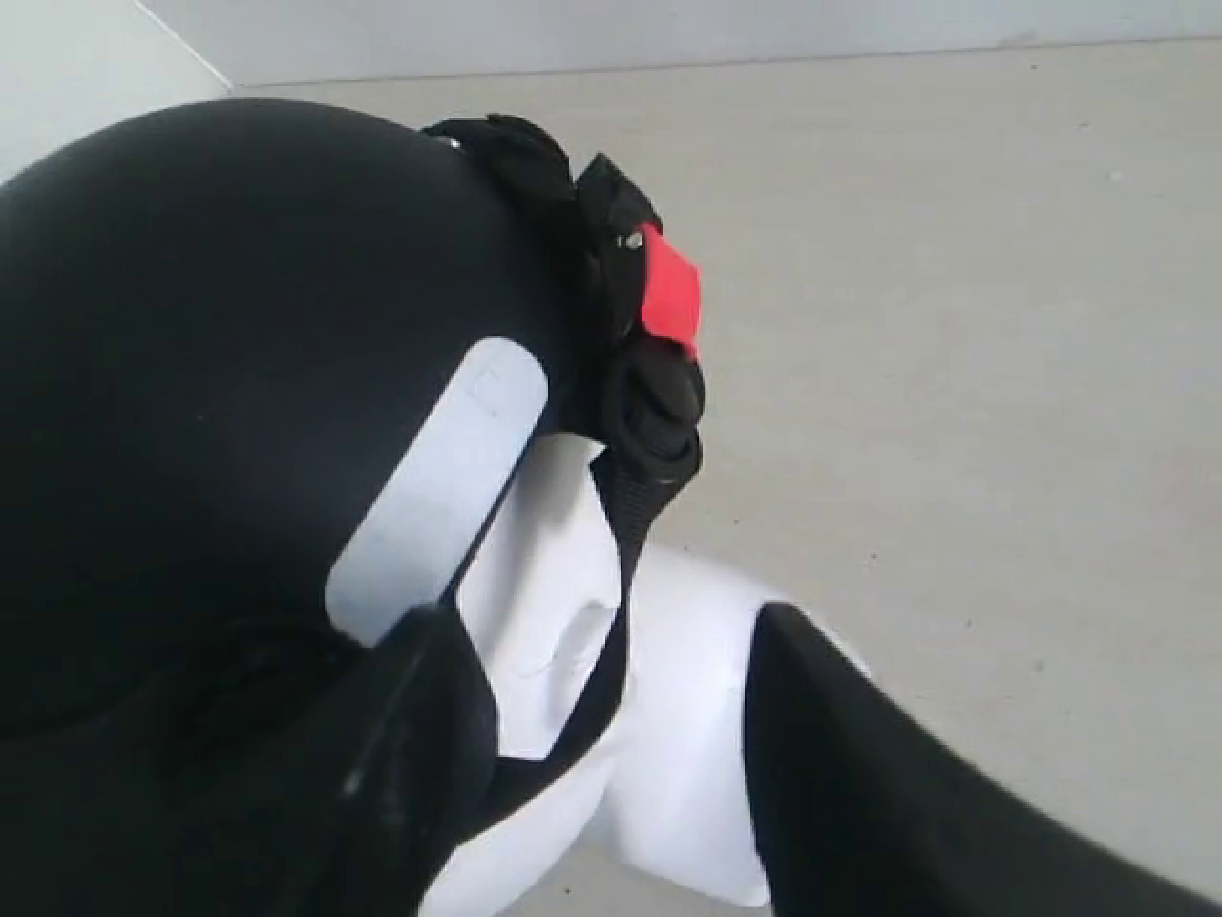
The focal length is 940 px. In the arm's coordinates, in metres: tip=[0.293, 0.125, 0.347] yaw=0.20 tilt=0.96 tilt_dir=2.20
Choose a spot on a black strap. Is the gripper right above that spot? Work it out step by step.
Black strap: at (663, 444)
Spot straight below the gripper: (1024, 847)
Offset right in the picture ≈ -0.021 m
Offset up in the picture ≈ 0.064 m
Picture right, in the arm's axes = (cos(yaw), sin(yaw)) = (cos(0.20), sin(0.20)) = (0.980, 0.199)
Picture up, in the arm's axes = (-sin(yaw), cos(yaw)) = (-0.199, 0.980)
Move = offset right * picture right + offset up * picture up = -0.021 * (0.980, 0.199) + 0.064 * (-0.199, 0.980) = (-0.033, 0.059) m
Target = tip + move = (0.293, 0.125) + (-0.033, 0.059) = (0.260, 0.184) m
Length of the move = sqrt((-0.033)^2 + 0.059^2) = 0.068 m
Lined up (within 0.02 m)? 0.068 >= 0.02, so no
